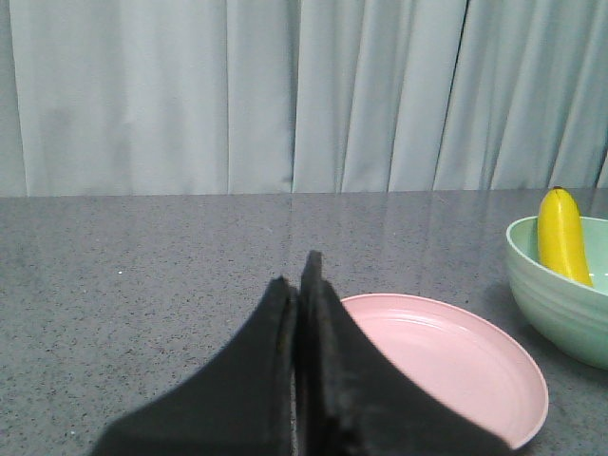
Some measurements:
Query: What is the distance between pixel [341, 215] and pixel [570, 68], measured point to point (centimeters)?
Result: 53.9 cm
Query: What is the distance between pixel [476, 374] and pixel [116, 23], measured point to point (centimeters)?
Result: 66.6 cm
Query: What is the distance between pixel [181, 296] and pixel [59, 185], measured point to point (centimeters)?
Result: 39.3 cm
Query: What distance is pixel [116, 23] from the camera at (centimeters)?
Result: 69.8 cm
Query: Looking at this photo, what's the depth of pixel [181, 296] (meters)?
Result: 0.498 m
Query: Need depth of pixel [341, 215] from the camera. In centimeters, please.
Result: 75.7 cm
